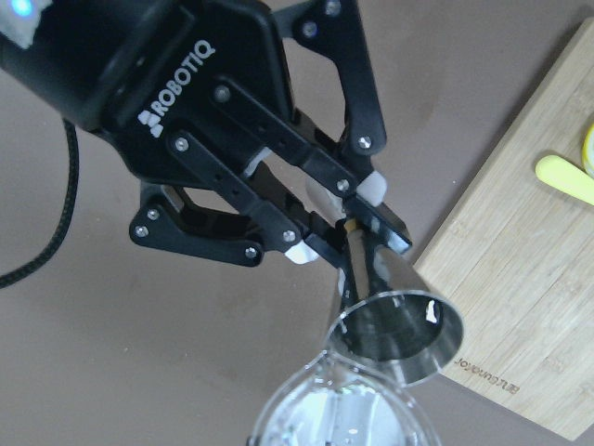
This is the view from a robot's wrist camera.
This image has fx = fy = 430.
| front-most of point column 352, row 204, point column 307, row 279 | point column 352, row 204 |
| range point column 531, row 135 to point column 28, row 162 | 48.7 centimetres |
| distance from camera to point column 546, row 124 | 33.9 centimetres |
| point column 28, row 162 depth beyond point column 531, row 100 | 11.3 centimetres |
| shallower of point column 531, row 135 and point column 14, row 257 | point column 531, row 135 |
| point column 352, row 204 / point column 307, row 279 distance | 28.3 centimetres |
